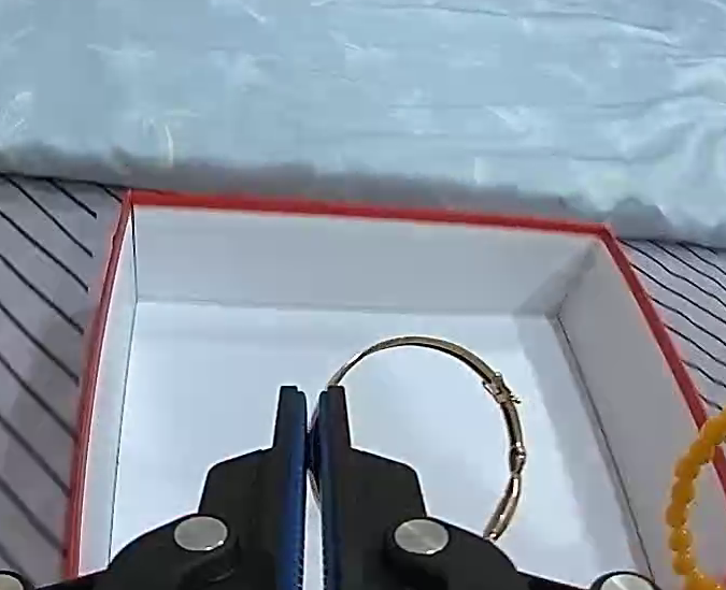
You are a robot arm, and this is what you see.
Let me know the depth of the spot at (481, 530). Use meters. 0.259 meters
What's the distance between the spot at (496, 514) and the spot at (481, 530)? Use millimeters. 10 millimeters
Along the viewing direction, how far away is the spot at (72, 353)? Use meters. 0.270 meters
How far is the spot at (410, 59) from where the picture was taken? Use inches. 17.7 inches
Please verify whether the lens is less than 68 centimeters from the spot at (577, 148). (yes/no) Yes
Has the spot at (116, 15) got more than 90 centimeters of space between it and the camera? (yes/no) No
